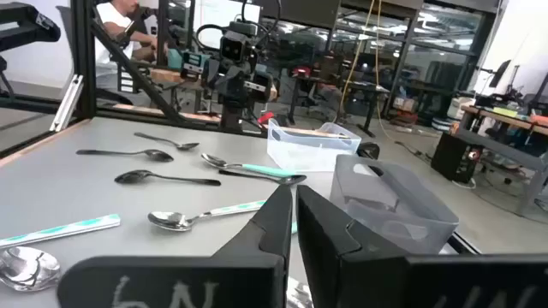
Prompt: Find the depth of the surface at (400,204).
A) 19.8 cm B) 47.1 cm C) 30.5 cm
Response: B

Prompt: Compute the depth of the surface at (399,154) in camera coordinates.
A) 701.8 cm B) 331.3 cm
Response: B

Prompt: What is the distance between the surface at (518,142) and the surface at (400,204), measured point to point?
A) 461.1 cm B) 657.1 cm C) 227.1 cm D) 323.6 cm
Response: D

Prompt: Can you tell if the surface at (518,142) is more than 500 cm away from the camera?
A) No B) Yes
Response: A

